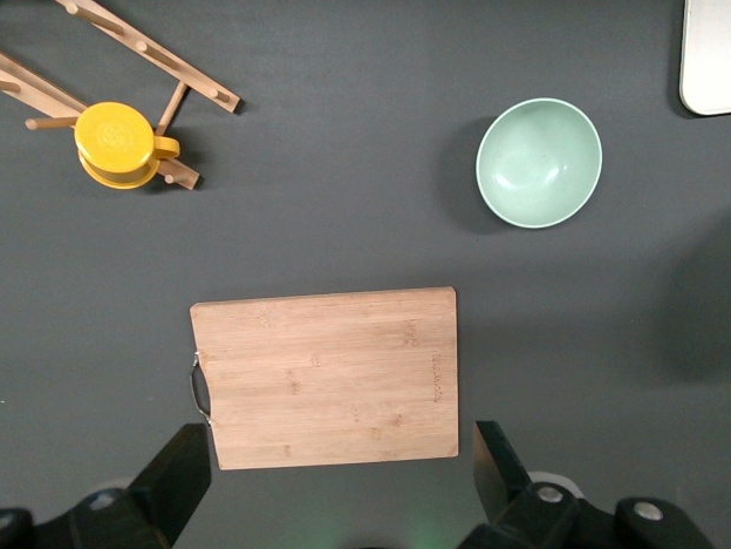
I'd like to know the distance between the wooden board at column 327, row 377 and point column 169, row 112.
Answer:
366 mm
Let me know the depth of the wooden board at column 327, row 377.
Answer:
586 mm
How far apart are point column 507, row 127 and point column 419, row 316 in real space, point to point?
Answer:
241 mm
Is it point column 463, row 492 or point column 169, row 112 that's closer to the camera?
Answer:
Point column 169, row 112
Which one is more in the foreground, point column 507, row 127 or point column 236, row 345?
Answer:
Point column 507, row 127
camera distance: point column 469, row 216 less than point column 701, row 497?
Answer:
Yes
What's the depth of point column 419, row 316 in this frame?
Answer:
563 mm
